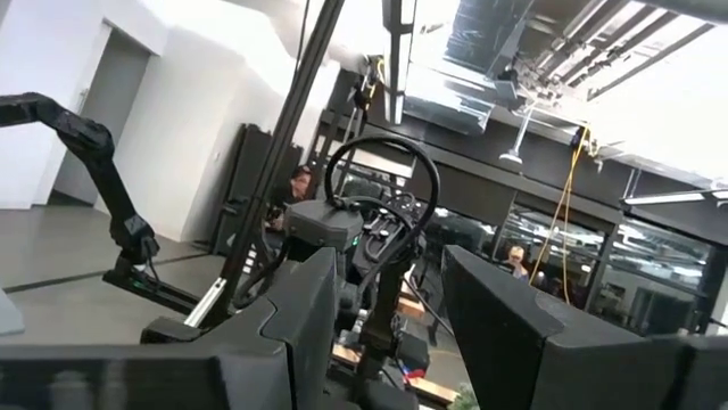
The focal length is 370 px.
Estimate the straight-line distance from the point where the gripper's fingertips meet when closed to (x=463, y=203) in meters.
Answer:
4.73

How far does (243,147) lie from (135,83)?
1285 millimetres

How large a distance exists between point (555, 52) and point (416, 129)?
1820 mm

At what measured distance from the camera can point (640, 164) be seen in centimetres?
443.5

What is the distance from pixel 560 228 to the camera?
452.7cm

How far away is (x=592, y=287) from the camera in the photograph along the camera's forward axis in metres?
4.44

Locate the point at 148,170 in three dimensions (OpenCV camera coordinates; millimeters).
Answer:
(-2327, -365, 4014)

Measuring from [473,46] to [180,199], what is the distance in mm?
3337

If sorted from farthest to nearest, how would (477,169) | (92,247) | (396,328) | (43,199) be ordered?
(477,169), (43,199), (92,247), (396,328)

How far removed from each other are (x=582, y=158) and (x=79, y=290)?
17.222ft

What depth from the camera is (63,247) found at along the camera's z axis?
3.06m

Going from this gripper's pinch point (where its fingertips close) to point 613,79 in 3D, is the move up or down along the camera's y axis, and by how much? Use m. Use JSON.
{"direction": "up", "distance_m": 1.173}

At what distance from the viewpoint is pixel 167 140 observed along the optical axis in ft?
13.18

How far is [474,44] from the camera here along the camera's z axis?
3203 millimetres

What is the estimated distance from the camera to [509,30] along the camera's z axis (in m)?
2.89

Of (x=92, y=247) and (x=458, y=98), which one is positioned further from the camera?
(x=458, y=98)

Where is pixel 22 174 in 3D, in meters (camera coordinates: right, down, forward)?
(-3.139, -0.266, 3.389)

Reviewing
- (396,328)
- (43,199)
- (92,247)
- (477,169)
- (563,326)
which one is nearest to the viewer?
(563,326)

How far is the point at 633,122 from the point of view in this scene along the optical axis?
3.88 meters

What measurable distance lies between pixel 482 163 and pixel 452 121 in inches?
26.25

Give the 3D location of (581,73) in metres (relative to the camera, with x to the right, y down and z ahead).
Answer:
(2.080, -1.232, 3.479)

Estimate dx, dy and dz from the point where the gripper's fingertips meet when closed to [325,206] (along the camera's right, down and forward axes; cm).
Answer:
(-4.3, -1.6, 22.3)

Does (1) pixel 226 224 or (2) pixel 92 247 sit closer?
(2) pixel 92 247

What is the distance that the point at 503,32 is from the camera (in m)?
2.94

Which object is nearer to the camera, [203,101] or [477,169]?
[203,101]

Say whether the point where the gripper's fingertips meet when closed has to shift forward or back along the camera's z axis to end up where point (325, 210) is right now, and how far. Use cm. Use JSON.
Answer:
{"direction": "forward", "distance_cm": 21.4}

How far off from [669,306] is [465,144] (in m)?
3.06
